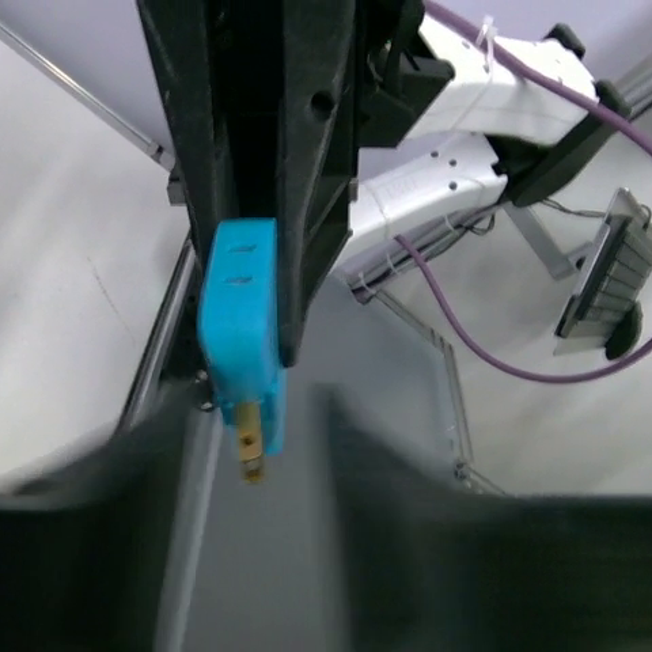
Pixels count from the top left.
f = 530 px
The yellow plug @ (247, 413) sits 0.5 in from the gripper's fingertips.
